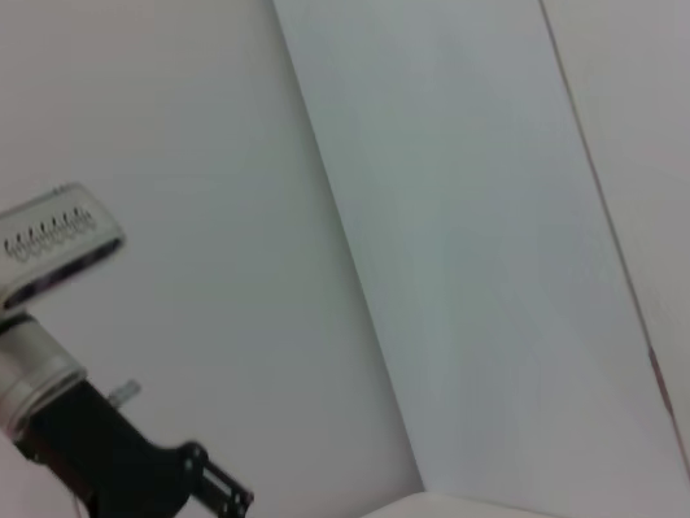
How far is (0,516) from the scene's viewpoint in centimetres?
75.8

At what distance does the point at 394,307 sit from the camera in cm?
87.4

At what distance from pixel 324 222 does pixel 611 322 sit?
16.60 inches

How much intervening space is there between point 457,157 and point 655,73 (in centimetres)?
22.4

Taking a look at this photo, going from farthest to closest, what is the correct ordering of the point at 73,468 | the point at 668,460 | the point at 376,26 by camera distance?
the point at 376,26
the point at 668,460
the point at 73,468

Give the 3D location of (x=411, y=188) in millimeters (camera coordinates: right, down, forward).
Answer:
(67, -71, 792)

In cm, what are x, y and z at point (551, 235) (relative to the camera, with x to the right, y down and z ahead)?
(16.5, -1.9, 63.3)

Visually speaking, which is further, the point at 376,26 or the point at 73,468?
the point at 376,26

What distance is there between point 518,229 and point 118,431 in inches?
14.95

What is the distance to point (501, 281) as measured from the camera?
703mm

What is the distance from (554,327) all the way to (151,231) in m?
0.445

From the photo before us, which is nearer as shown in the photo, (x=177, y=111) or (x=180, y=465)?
(x=180, y=465)

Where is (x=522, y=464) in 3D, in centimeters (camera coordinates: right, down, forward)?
(16.4, 19.1, 73.6)

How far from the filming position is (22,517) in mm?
765

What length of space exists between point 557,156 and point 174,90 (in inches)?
18.41

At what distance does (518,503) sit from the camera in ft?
2.485

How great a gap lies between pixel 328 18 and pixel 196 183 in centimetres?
23.3

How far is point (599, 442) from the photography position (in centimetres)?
63.9

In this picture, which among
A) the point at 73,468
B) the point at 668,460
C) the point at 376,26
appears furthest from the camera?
the point at 376,26

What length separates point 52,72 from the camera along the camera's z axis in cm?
83.9

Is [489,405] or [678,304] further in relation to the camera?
[489,405]

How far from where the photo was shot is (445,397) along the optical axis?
0.827 m

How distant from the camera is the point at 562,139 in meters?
0.602
